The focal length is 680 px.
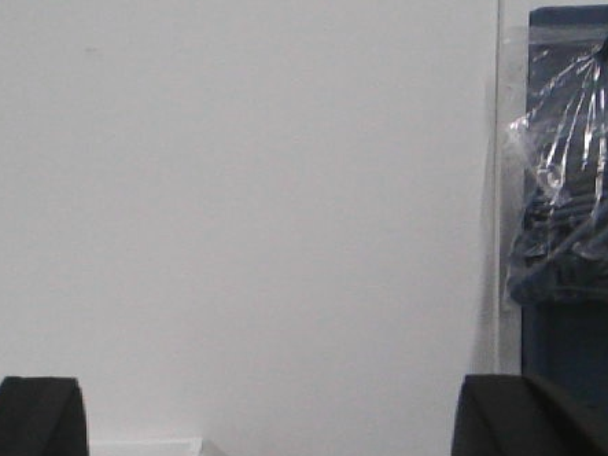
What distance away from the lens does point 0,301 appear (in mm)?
717

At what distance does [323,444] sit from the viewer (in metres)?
0.751

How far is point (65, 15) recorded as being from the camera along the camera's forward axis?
68.1cm

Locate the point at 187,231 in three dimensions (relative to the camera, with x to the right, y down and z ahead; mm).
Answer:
(-123, 4, 715)

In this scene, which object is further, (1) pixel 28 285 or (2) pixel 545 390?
(1) pixel 28 285

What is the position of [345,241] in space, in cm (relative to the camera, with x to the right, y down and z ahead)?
(4.4, 1.4, 72.2)

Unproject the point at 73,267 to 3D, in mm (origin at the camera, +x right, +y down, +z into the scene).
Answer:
(-245, 42, 716)

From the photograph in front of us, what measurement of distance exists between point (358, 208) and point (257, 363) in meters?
0.200

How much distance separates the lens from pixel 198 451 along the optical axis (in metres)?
0.717

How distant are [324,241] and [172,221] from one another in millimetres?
162

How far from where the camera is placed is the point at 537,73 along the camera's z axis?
0.686 metres

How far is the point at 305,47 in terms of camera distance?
69.7 centimetres

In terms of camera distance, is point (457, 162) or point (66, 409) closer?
point (66, 409)

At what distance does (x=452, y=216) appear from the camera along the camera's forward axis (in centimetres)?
72.3

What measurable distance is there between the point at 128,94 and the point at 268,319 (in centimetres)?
27.7

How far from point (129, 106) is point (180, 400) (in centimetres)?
32.1

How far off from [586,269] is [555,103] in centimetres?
16.5

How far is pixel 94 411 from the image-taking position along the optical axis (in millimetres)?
742

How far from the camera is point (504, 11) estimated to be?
0.698m

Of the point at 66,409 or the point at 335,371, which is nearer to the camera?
the point at 66,409

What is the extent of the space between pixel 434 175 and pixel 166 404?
0.380 metres
